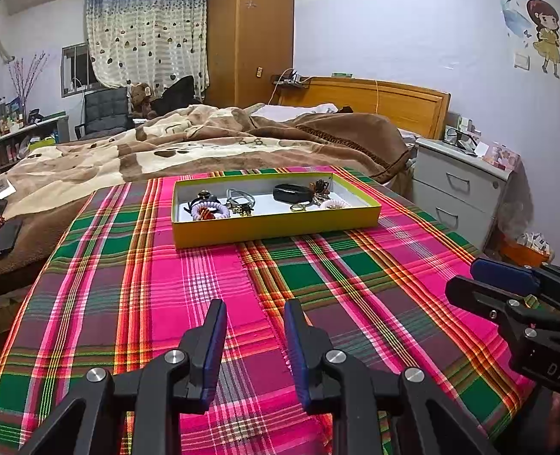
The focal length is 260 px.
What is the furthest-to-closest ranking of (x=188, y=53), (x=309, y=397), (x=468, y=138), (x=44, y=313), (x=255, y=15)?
(x=188, y=53) → (x=255, y=15) → (x=468, y=138) → (x=44, y=313) → (x=309, y=397)

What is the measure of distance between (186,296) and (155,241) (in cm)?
11.1

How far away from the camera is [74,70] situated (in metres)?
1.646

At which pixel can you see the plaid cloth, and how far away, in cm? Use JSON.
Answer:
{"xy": [157, 281], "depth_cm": 23.3}

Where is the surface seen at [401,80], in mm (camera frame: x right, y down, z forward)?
(752, -891, 1291)

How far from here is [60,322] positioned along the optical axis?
163 millimetres

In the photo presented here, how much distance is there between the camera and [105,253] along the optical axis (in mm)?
263

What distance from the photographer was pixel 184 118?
53.97 inches

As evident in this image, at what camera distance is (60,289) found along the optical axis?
0.642ft

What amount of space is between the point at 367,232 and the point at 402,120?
4.124ft

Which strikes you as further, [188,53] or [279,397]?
[188,53]

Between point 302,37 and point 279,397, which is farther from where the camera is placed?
point 302,37

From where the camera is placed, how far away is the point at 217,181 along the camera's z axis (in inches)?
16.41

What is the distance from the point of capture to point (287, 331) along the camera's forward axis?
104 millimetres

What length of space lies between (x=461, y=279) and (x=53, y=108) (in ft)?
9.812

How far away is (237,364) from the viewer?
0.167m

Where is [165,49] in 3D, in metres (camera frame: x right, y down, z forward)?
(-1.115, -1.843, 2.052)

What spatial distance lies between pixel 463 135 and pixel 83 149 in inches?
74.74

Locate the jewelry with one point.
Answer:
[244,210]
